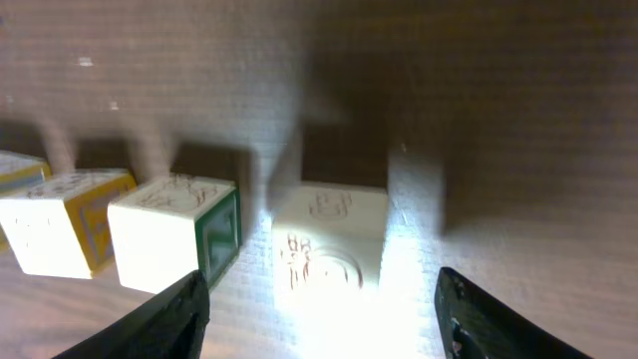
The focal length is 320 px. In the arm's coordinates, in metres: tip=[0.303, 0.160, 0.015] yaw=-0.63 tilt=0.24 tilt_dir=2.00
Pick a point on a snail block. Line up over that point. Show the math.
Snail block: pixel (175, 220)
Going straight down, the gripper lands at: (315, 296)
Error right in the picture ≈ -0.040 m
Error up in the picture ≈ 0.023 m
Picture right, in the arm's axes = (cos(yaw), sin(yaw)) = (cos(-0.63), sin(-0.63)) = (0.808, -0.589)
Picture up, in the arm's axes = (-sin(yaw), cos(yaw)) = (0.589, 0.808)
Move = error right × picture right + error up × picture up = -0.040 × (0.808, -0.589) + 0.023 × (0.589, 0.808) = (-0.019, 0.042) m
New position = tip + move = (0.303, 0.160) + (-0.019, 0.042) = (0.284, 0.202) m
Length of the move = √((-0.019)² + 0.042²) = 0.046 m
Lined up already (within 0.02 m)? 0.046 ≥ 0.02, so no
